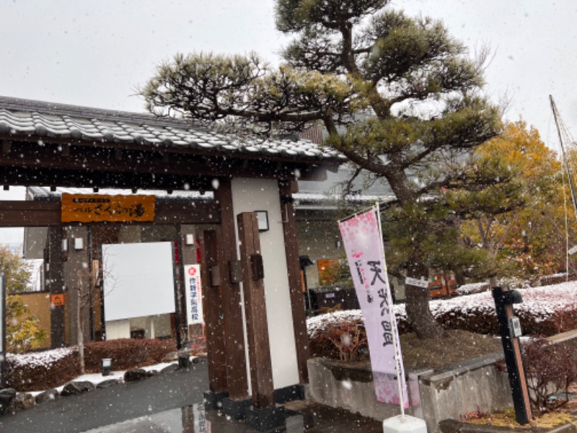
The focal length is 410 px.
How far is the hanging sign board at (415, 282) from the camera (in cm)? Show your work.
Endpoints: (404, 279), (428, 284)
Actual size ≈ 34.6 cm
Apparent size = √((428 − 404)² + (284 − 279)²) = 25 px
Distance from the camera = focal length × actual size ÷ apparent size = 410 × 34.6 ÷ 25 = 567.4 cm
